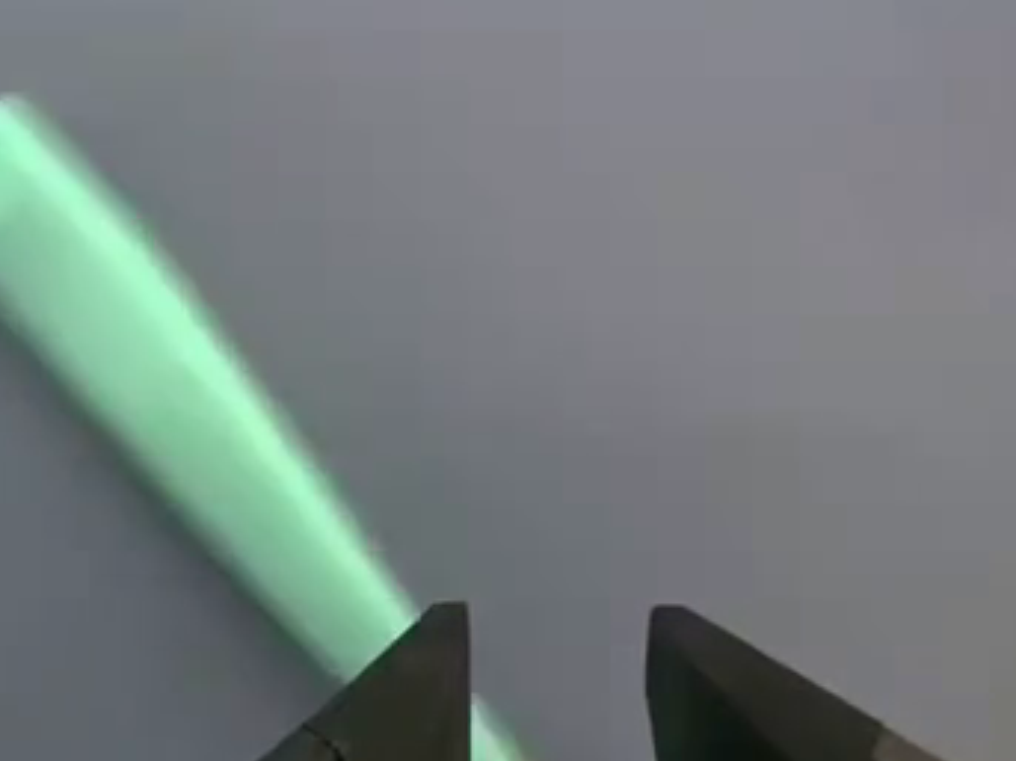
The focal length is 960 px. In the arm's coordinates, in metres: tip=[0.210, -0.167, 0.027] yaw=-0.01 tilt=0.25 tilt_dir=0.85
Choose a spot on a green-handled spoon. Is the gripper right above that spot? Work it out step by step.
Green-handled spoon: pixel (161, 380)
Spot straight below the gripper: (499, 561)
Error right in the picture ≈ -0.048 m
Error up in the picture ≈ 0.029 m
Picture right, in the arm's axes = (cos(yaw), sin(yaw)) = (cos(-0.01), sin(-0.01)) = (1.000, -0.010)
Picture up, in the arm's axes = (-sin(yaw), cos(yaw)) = (0.010, 1.000)
Move = error right × picture right + error up × picture up = -0.048 × (1.000, -0.010) + 0.029 × (0.010, 1.000) = (-0.048, 0.029) m
Target = tip + move = (0.210, -0.167) + (-0.048, 0.029) = (0.162, -0.138) m
Distance to move = √((-0.048)² + 0.029²) = 0.056 m
Lined up (within 0.02 m)? 0.056 ≥ 0.02, so no
